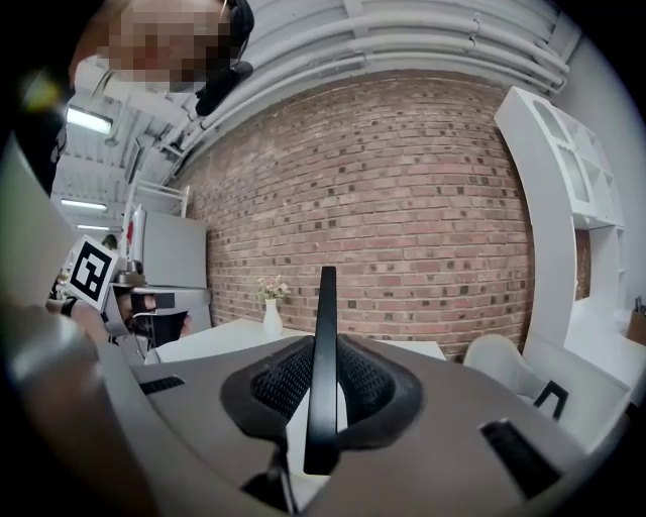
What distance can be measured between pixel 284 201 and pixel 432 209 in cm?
82.9

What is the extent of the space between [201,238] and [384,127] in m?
1.539

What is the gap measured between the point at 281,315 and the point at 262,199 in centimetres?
77.6

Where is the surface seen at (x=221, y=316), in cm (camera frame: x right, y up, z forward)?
(-89.3, -49.5, 111.3)

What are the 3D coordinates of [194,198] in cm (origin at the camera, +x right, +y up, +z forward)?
(-146.9, 67.1, 132.7)

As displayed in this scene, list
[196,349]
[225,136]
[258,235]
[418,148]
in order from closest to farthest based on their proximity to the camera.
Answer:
[196,349]
[418,148]
[258,235]
[225,136]

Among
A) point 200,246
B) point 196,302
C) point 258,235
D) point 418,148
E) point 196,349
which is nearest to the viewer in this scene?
point 196,302

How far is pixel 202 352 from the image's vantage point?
1.697 feet

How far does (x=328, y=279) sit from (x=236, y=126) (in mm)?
1936

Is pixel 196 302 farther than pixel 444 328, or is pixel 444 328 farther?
pixel 444 328

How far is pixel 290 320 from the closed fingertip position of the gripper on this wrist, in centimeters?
86.1

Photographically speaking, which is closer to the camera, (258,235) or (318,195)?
(318,195)

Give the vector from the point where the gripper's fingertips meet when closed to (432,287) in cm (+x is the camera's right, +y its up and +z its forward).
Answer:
(50.6, -8.2, 52.3)

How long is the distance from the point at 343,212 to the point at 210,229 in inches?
47.31

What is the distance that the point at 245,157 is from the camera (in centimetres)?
105.0

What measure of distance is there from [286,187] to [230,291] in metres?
0.873

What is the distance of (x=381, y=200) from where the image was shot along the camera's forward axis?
71.4cm

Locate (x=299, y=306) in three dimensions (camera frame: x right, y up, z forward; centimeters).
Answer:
(-15.6, -27.7, 85.6)

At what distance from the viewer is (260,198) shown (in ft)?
3.181

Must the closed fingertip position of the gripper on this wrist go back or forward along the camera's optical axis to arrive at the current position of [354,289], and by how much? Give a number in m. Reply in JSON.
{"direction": "forward", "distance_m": 0.646}

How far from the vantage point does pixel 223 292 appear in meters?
1.097

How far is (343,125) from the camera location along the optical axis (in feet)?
2.566

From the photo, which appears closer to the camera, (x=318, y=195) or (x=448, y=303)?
(x=448, y=303)

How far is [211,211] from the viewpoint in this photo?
1.181 metres

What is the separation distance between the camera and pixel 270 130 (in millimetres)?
978

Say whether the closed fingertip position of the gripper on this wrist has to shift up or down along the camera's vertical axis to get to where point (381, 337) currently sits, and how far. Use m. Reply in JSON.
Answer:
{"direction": "down", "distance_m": 0.347}

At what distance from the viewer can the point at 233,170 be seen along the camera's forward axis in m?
1.094
